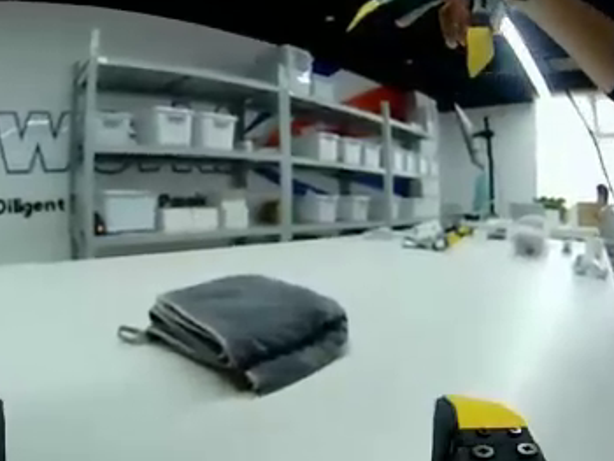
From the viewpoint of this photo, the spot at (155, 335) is 39.4 cm away.
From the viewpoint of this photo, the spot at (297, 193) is 391.1 cm away.
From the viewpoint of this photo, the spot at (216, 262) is 96.5 cm away.
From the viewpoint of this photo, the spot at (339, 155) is 350.6 cm away.
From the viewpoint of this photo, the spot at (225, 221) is 287.0 cm away.
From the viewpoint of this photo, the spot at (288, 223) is 291.6 cm away.
